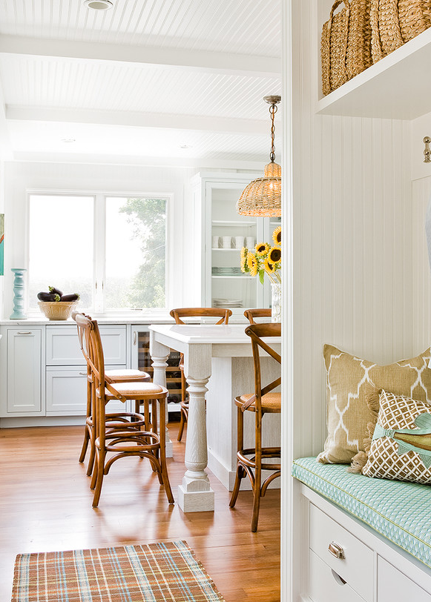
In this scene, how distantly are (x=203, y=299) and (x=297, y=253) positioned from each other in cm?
397

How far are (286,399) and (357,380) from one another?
296mm

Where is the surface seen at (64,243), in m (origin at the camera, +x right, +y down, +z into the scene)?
(-1.46, -0.56, 6.53)

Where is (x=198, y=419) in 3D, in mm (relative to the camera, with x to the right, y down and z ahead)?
(-90, 632, 3555)

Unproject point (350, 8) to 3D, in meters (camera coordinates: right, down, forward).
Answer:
(0.44, -0.94, 2.16)

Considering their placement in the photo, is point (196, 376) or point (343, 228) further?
point (196, 376)

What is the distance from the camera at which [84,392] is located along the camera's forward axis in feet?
19.7

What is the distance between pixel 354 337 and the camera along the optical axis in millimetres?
2370

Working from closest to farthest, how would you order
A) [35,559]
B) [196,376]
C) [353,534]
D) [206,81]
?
[353,534] → [35,559] → [196,376] → [206,81]

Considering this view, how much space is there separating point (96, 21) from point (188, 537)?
104 inches

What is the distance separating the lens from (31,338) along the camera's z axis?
5.86 m

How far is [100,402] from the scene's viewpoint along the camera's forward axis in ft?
11.9

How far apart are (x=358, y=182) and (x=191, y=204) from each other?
443 centimetres

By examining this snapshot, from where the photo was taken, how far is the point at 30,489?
392cm

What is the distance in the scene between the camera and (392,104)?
2.22m

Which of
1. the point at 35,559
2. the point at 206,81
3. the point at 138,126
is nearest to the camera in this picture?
the point at 35,559

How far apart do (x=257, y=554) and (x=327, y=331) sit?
1.16 metres

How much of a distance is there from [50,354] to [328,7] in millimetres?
4265

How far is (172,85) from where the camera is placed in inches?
175

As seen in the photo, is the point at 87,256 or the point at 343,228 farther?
the point at 87,256

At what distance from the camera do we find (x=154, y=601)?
7.86 ft

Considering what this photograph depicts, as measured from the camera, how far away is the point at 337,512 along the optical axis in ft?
6.49

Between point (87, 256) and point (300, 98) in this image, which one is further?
point (87, 256)
